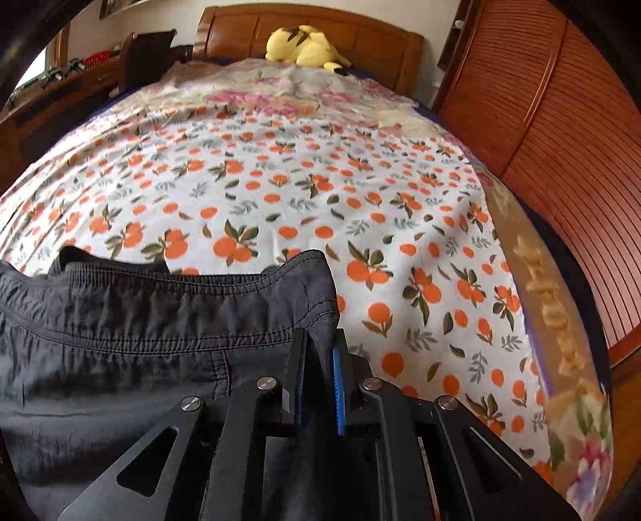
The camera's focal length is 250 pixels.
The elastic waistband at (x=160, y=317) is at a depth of 6.9 inches.
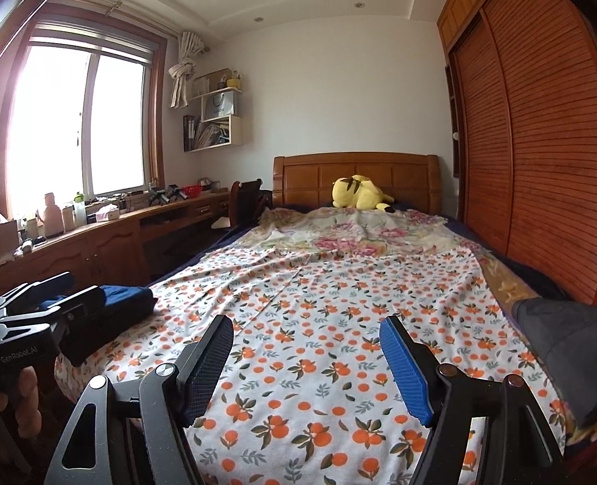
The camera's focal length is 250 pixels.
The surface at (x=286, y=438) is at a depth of 10.5 inches.
